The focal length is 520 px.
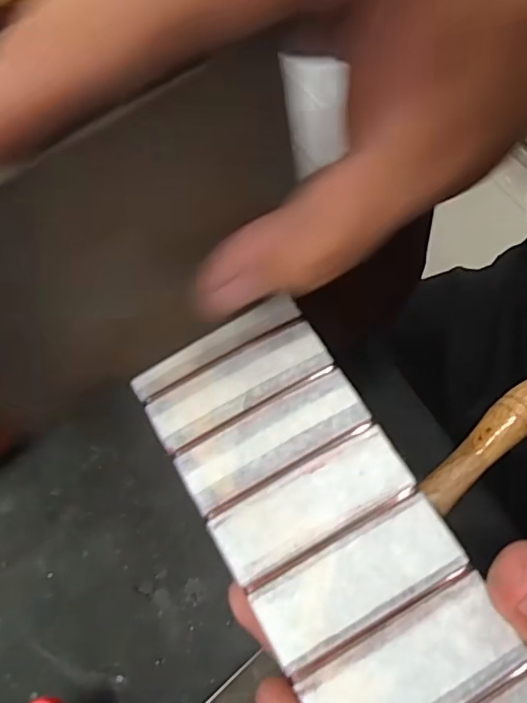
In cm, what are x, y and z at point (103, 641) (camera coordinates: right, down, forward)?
(-7.2, 13.2, 21.9)

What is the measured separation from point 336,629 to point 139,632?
14.6 centimetres

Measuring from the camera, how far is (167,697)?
7.95 inches

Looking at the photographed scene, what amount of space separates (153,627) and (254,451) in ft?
0.447

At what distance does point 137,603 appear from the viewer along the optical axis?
226mm

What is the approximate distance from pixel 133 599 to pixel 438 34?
0.229m

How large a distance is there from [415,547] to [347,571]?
0.058 ft

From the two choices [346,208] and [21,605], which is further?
[21,605]

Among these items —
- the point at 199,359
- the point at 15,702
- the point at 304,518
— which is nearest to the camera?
the point at 304,518

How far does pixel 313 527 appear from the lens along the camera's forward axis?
0.123 metres

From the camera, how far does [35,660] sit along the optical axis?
0.716 ft

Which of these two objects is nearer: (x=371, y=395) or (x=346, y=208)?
(x=346, y=208)

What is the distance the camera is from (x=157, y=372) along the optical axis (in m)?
0.155

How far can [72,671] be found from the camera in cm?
21.3

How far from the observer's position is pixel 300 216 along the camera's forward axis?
5.03 inches

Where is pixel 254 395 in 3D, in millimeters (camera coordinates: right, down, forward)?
(-2, 14, 146)

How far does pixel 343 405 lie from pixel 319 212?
49 mm

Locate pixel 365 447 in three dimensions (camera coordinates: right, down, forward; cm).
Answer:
(2.8, 2.6, 13.4)

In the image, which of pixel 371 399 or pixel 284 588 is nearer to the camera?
pixel 284 588

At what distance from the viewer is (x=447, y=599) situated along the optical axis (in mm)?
110

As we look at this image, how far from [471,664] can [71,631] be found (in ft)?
0.624

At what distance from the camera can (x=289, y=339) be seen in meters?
0.155

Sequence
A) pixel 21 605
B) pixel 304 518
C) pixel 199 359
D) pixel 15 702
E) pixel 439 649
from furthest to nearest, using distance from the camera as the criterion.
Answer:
pixel 21 605, pixel 15 702, pixel 199 359, pixel 304 518, pixel 439 649
